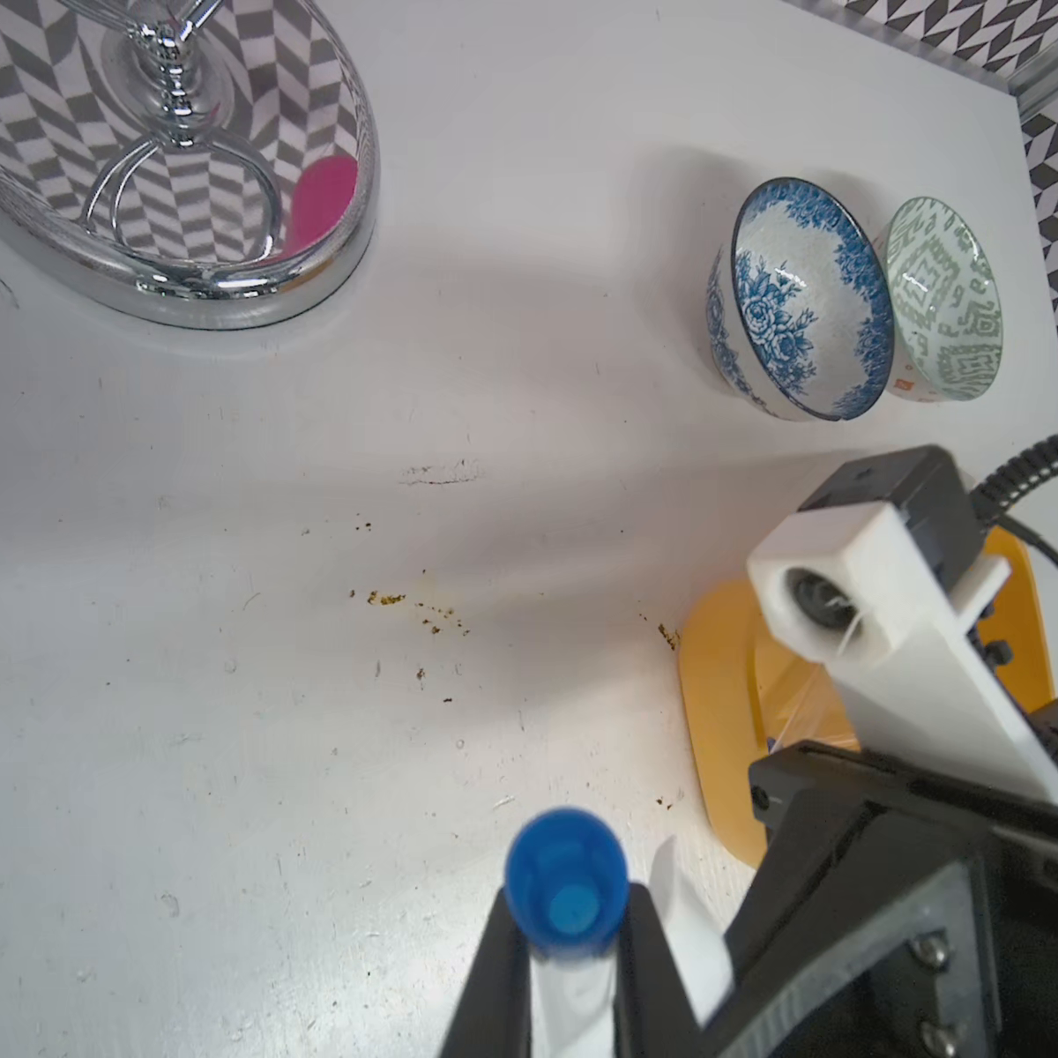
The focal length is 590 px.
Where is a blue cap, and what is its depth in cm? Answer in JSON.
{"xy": [566, 868], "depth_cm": 8.2}
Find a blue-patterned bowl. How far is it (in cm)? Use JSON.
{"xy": [795, 299], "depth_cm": 36.7}
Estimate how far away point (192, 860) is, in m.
0.214
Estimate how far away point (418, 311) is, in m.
0.276
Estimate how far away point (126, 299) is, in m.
0.218
